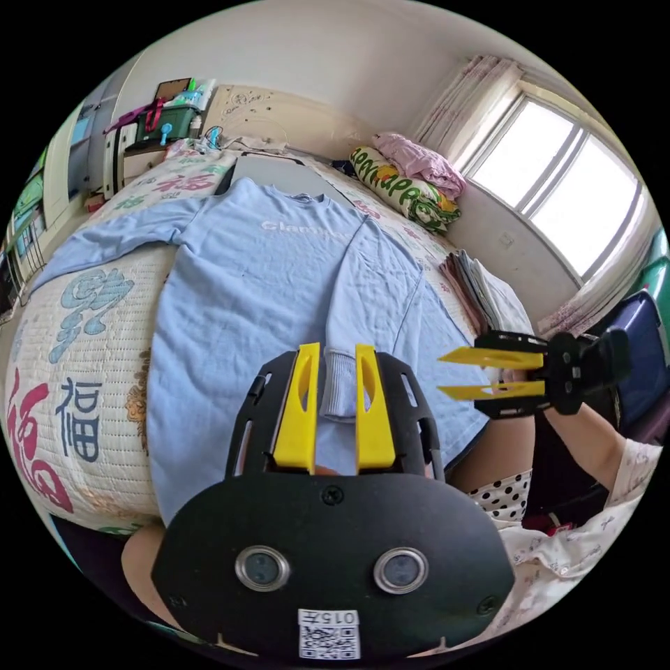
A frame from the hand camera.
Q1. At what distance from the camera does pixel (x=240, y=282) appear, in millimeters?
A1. I'd say 293 millimeters.

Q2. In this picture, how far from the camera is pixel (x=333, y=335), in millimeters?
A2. 296 millimeters from the camera.

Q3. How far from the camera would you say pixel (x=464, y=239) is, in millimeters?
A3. About 1493 millimeters from the camera.

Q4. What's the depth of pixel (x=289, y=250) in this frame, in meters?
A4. Somewhere near 0.395 meters.

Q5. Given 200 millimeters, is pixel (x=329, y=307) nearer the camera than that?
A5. No

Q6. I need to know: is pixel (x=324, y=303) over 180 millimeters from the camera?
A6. Yes

